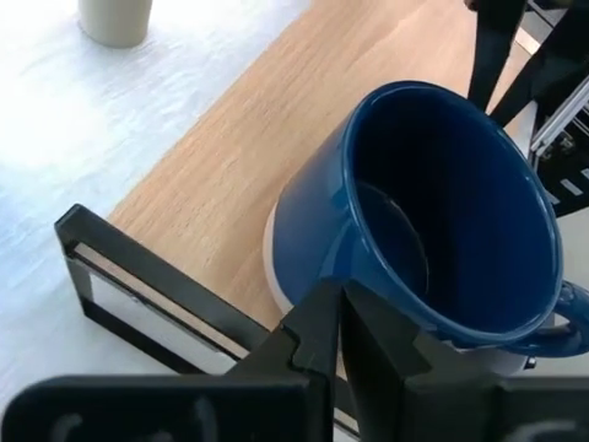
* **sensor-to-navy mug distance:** 220 mm
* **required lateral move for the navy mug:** Right
